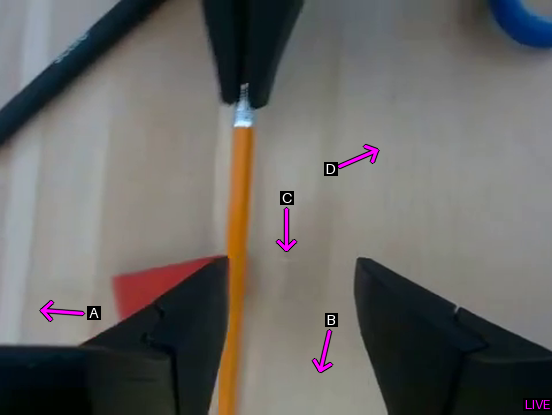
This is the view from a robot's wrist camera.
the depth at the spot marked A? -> 15.1 centimetres
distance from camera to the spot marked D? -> 14.4 centimetres
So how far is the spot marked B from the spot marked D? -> 8.6 centimetres
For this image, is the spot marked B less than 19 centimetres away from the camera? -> yes
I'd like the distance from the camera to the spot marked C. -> 14.4 centimetres
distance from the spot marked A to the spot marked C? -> 10.7 centimetres
